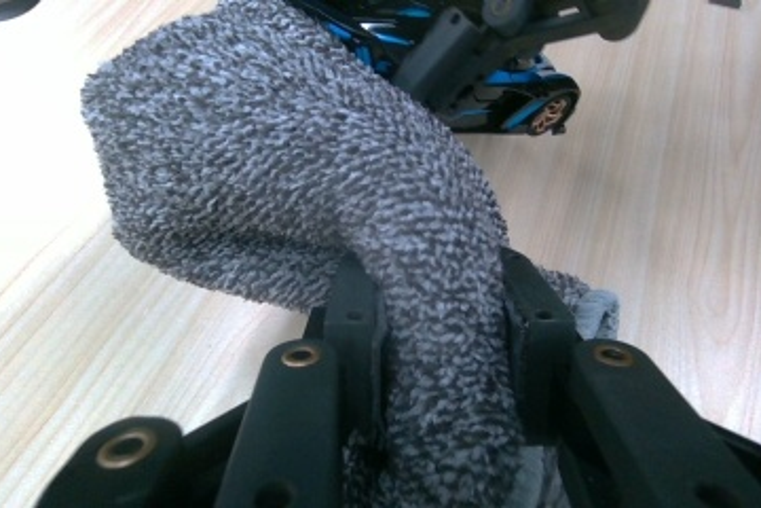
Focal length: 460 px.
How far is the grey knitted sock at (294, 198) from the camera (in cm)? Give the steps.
Real size: about 10.5 cm
Endpoints: (152, 33), (537, 480)
Apparent size = sqrt((537 - 152)^2 + (480 - 33)^2) = 590 px
Distance = focal length * real size / apparent size = 460 * 10.5 / 590 = 8.2 cm
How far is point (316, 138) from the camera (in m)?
0.084
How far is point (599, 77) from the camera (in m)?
0.282
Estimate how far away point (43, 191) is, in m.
0.221
